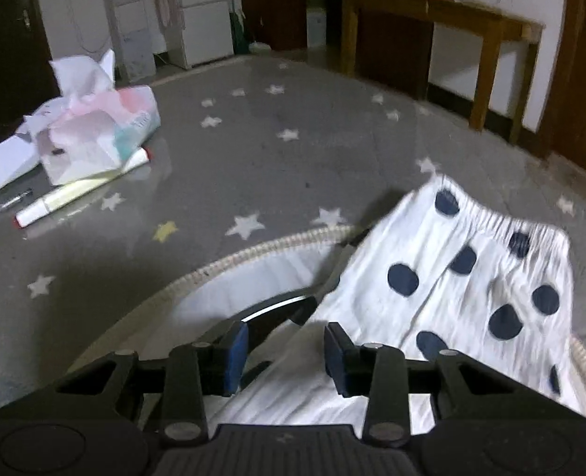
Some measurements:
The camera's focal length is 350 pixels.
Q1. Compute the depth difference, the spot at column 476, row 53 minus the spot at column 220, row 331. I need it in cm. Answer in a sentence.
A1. Seen from the camera, the spot at column 476, row 53 lies further off than the spot at column 220, row 331 by about 141.3 centimetres.

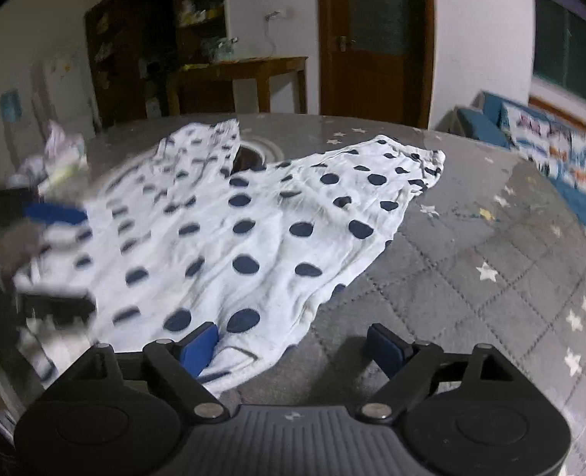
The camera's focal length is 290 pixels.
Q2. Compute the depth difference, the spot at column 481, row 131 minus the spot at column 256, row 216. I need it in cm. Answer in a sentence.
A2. Seen from the camera, the spot at column 481, row 131 lies further off than the spot at column 256, row 216 by about 84.7 centimetres.

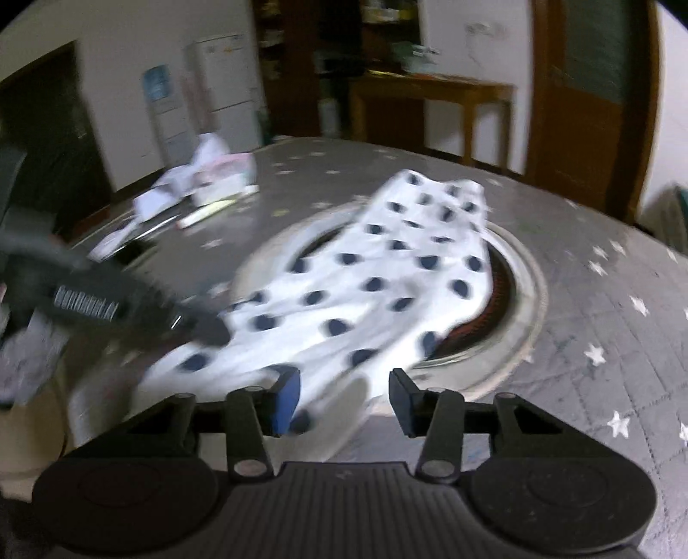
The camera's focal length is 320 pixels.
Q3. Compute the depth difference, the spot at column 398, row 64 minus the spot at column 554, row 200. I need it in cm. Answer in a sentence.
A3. Seen from the camera, the spot at column 398, row 64 lies further off than the spot at column 554, row 200 by about 154.6 centimetres.

